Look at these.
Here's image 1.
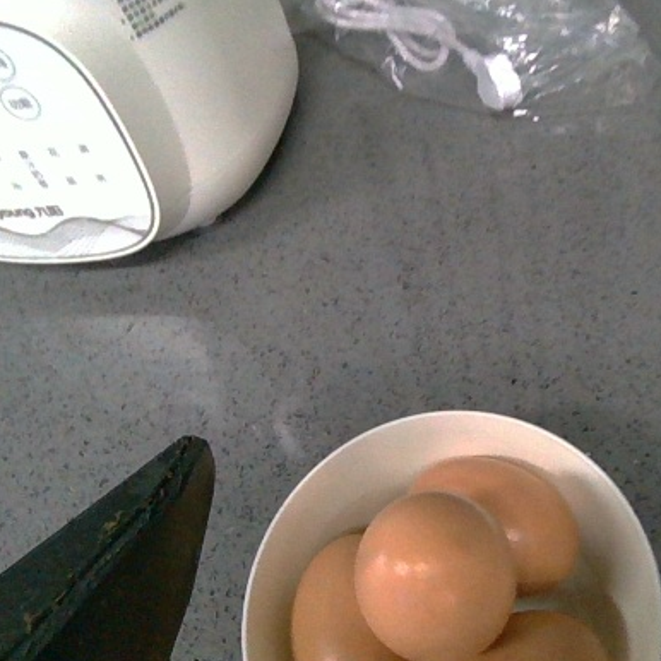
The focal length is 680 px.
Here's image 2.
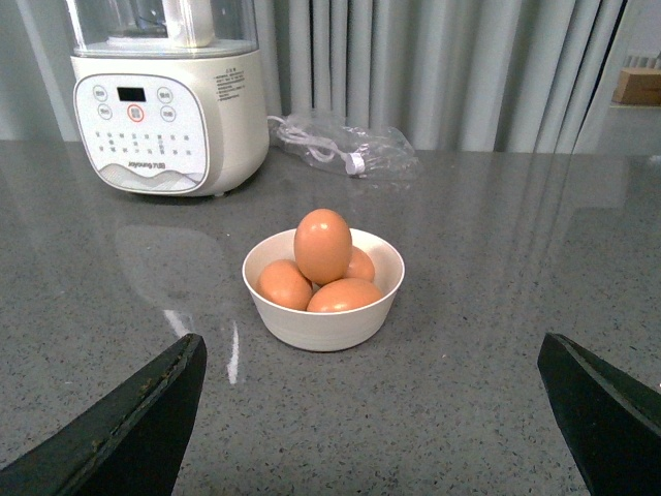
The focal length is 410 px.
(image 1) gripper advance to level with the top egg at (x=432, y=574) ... 0.03 m
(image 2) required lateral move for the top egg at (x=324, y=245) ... left
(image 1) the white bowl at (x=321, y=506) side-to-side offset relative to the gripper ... left: 0.04 m
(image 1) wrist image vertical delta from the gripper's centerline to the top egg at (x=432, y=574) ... down: 0.07 m
